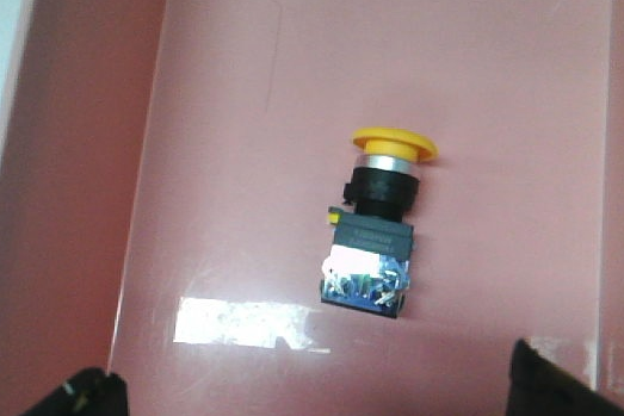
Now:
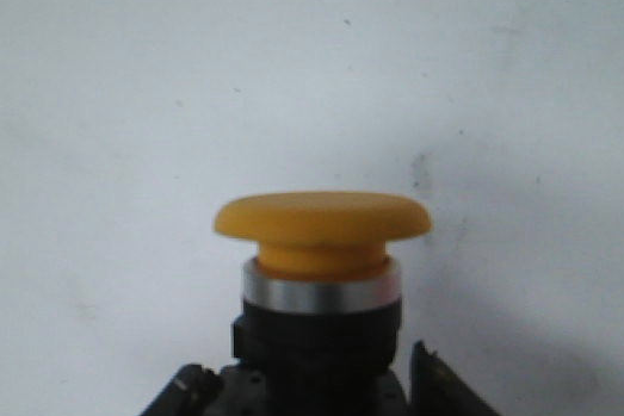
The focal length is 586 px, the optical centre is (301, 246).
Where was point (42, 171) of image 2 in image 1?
out of view
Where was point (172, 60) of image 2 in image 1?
out of view
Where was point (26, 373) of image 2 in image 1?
out of view
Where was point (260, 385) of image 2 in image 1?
on the gripper
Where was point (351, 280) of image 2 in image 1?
moved
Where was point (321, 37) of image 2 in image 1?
out of view
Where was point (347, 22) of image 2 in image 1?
out of view
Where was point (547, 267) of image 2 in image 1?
out of view
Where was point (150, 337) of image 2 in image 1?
out of view
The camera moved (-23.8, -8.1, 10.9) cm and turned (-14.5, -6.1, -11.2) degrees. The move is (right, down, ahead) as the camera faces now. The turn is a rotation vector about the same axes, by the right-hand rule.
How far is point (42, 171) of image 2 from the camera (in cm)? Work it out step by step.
In image 1: out of view, so can't triangulate
Depth ~ 21.8 cm
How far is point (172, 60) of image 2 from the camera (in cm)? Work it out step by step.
In image 1: out of view, so can't triangulate
Depth ~ 20.7 cm
